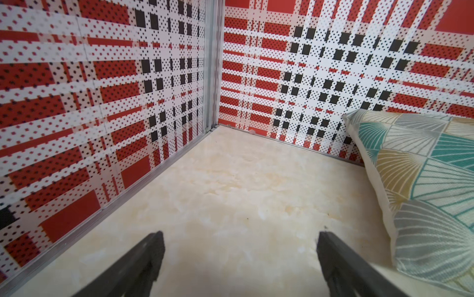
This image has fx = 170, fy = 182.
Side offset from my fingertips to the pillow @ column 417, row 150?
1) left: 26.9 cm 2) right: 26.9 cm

2

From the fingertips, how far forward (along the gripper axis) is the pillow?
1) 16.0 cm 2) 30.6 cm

1

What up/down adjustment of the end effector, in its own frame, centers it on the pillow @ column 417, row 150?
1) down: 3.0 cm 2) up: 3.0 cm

1

